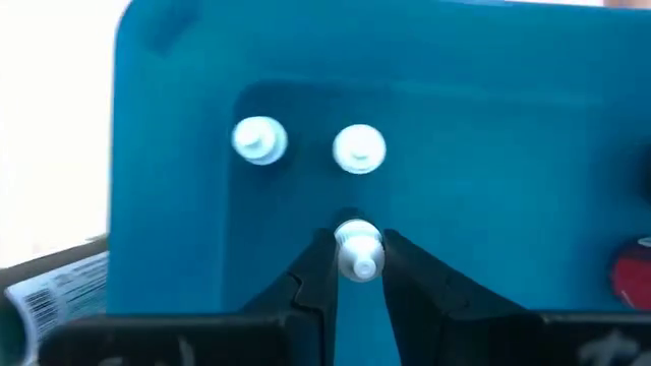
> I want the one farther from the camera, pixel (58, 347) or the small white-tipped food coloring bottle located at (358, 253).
The small white-tipped food coloring bottle located at (358, 253).
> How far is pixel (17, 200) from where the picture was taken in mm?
160 mm.
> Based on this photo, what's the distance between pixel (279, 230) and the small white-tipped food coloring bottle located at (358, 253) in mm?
69 mm.
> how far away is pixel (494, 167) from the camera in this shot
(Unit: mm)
149 mm.
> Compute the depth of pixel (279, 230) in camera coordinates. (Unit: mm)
156 mm.
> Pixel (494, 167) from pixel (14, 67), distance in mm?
231 mm.
